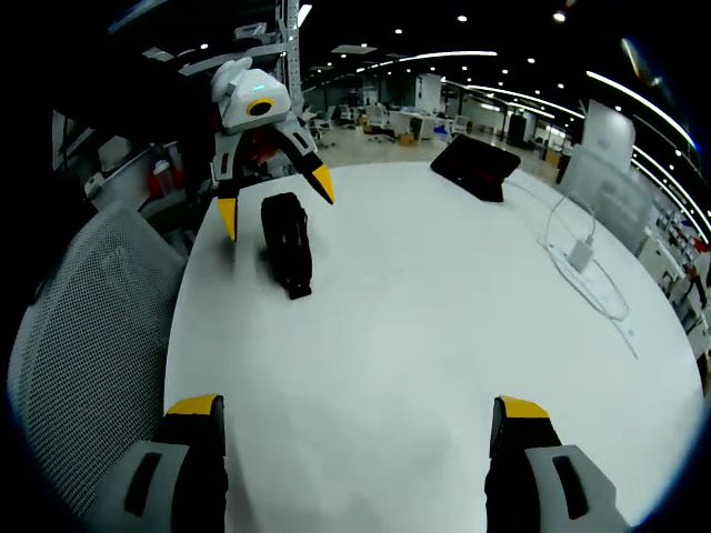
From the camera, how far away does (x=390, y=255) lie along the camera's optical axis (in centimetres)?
28.9

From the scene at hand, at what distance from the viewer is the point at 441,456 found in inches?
5.17

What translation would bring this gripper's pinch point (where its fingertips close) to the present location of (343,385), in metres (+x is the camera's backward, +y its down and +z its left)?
(-0.051, 0.021, 0.014)

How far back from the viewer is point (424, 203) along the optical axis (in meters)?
0.392

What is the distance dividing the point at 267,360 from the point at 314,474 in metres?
0.107

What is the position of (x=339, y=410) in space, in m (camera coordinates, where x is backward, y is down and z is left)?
(-0.161, 0.098, 0.013)

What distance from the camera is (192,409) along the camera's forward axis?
7.8 cm

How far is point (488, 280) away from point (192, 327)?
1.147 ft

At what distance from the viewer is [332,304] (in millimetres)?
235

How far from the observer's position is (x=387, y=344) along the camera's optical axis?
0.667 feet

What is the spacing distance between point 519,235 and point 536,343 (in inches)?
8.92

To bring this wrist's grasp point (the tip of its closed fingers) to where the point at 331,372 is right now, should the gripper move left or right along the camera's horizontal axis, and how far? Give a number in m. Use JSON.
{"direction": "left", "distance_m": 0.025}

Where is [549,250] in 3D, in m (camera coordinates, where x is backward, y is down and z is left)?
(-0.314, -0.058, -0.344)

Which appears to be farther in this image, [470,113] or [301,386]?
[470,113]

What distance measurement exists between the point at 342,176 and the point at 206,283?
0.384 metres

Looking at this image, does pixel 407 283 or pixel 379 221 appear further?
pixel 379 221

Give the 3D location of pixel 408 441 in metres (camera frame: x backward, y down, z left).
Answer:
(-0.143, 0.117, -0.038)

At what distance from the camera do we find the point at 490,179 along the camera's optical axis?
0.427 meters

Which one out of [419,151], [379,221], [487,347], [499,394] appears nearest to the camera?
[499,394]

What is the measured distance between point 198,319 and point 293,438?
0.167 metres

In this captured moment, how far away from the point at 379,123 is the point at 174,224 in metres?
3.746

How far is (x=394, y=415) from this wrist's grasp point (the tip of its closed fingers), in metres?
0.057

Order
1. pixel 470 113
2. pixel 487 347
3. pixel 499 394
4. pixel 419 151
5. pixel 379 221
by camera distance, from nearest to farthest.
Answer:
pixel 499 394, pixel 487 347, pixel 379 221, pixel 419 151, pixel 470 113

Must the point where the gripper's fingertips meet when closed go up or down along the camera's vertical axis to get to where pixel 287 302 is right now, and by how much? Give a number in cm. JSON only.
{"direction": "up", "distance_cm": 4.1}

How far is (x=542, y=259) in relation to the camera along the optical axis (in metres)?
0.295

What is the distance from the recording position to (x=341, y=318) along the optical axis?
22.4cm
